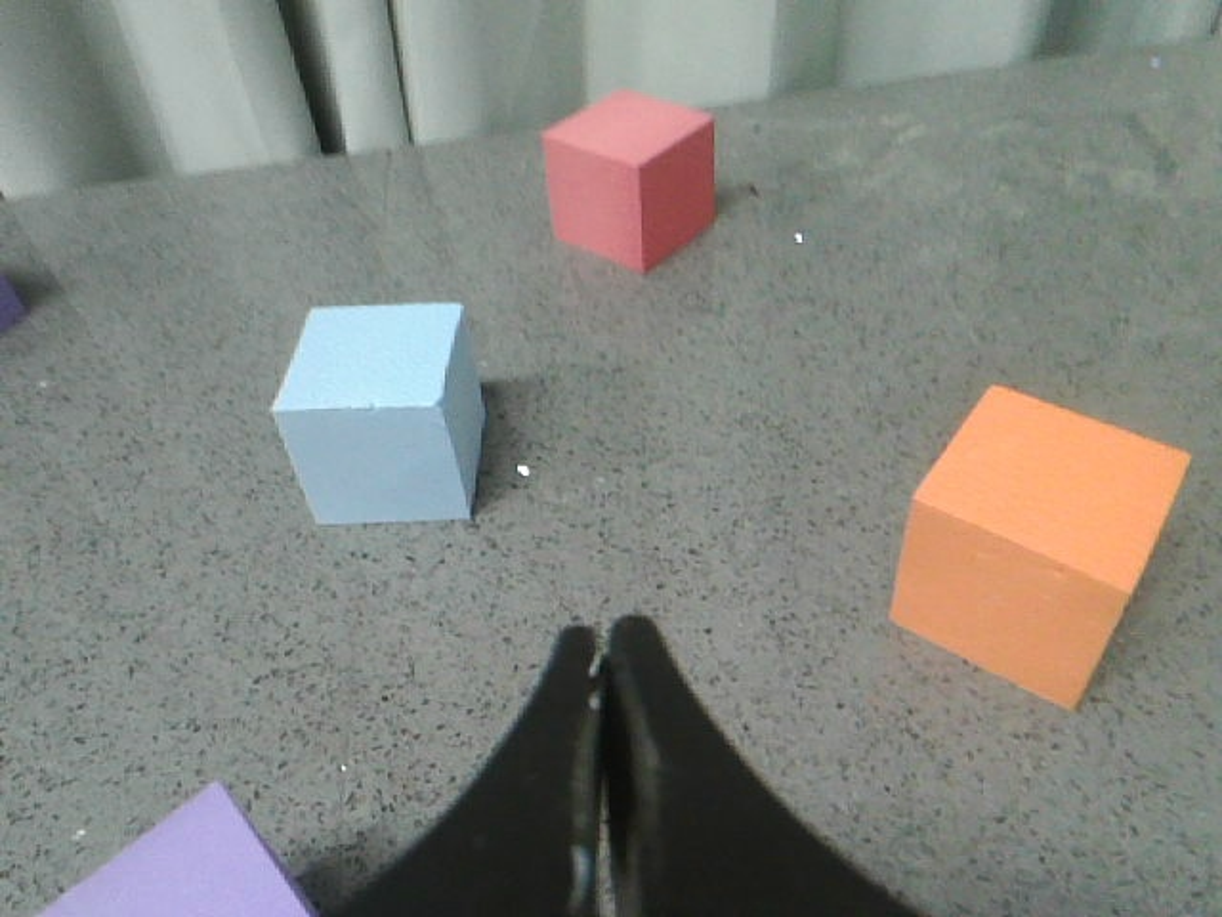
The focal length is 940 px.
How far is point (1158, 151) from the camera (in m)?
0.512
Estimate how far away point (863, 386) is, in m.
0.396
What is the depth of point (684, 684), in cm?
9.6
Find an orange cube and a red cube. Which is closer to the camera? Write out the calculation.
Orange cube: pixel (1035, 541), depth ≈ 25.5 cm
Red cube: pixel (629, 176), depth ≈ 43.4 cm
Depths: 25.5 < 43.4
Answer: orange cube
